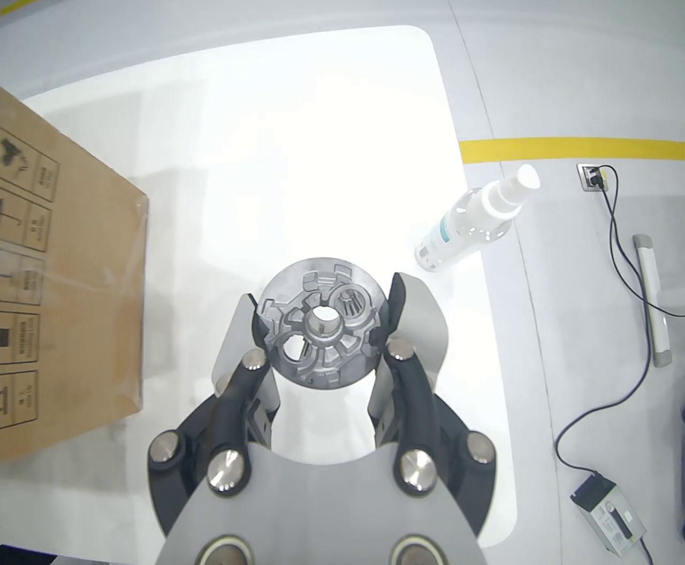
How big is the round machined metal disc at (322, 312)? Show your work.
True size ~ 5.3 cm
Opposite edges: (310, 259), (341, 387)
Size in the image = sqrt((341 - 310)**2 + (387 - 259)**2) = 132 px
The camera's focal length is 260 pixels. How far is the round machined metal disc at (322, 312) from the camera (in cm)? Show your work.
Depth = focal length * true size / size in the image = 260 * 5.3 / 132 = 10.4 cm
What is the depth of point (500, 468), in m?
0.24
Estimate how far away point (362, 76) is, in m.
0.30
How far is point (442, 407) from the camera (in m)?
0.08
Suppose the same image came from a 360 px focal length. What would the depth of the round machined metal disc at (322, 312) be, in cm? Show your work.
Depth = focal length * true size / size in the image = 360 * 5.3 / 132 = 14.5 cm
